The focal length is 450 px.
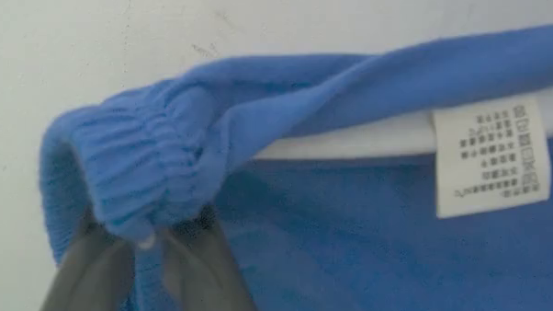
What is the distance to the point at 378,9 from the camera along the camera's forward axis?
0.33m

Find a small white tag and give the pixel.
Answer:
(490, 155)

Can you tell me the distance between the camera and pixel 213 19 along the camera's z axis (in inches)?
12.05

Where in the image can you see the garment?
[403, 293]

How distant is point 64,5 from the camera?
26.6cm

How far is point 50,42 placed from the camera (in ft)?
0.88

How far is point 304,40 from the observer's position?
1.085 feet

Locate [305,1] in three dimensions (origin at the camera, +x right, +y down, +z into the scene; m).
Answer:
(0.020, -0.107, 0.319)

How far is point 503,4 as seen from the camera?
350mm

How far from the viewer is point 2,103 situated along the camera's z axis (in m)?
0.26

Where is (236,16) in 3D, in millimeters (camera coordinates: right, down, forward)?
(-27, -97, 310)

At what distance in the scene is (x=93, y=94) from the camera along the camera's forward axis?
0.29 metres
